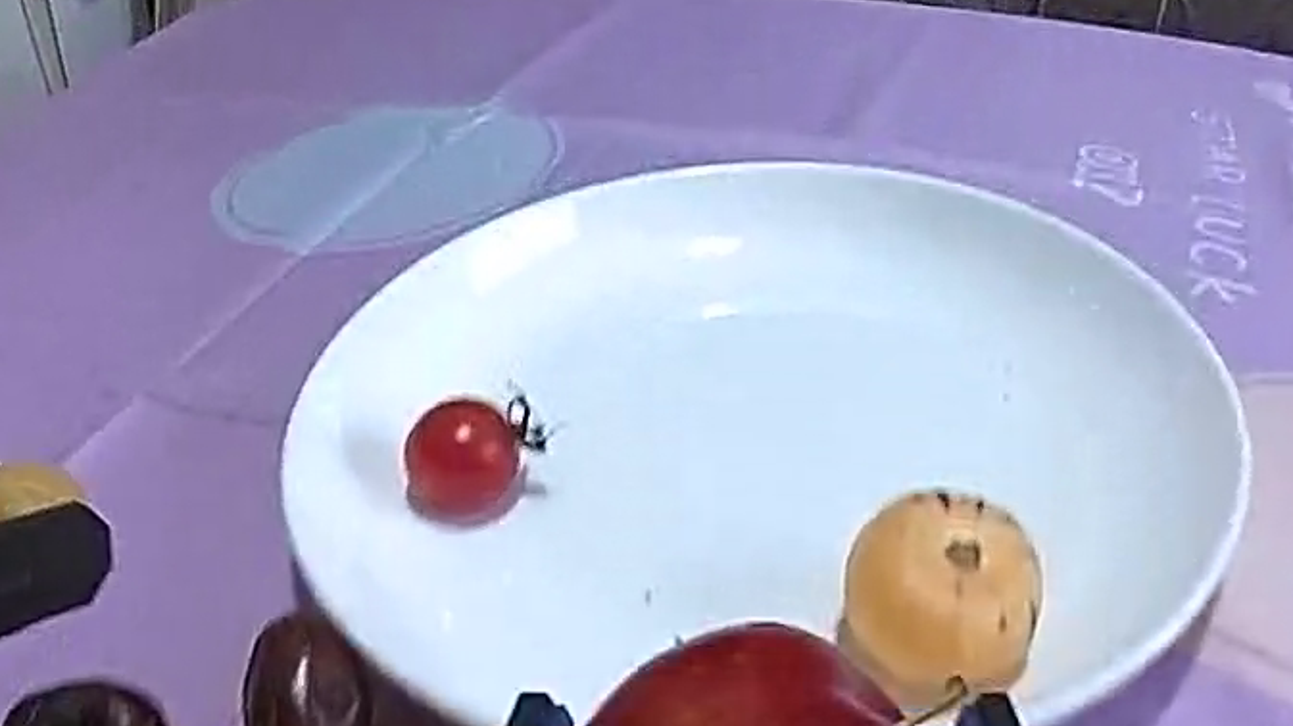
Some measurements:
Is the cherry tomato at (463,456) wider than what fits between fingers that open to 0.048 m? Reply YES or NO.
NO
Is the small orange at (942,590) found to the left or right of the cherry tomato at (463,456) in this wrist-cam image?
right
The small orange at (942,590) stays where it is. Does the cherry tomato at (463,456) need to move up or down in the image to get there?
down
